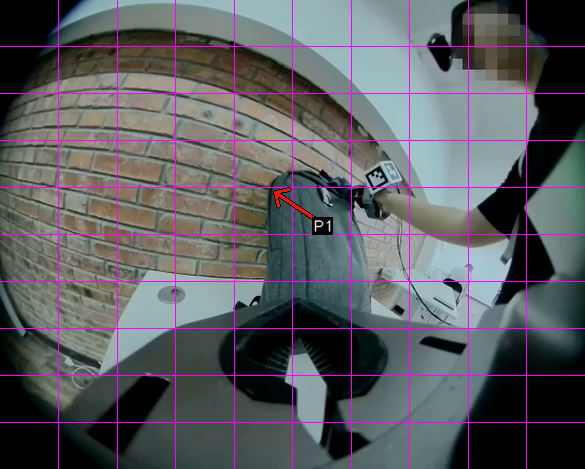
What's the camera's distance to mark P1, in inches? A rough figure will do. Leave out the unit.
11

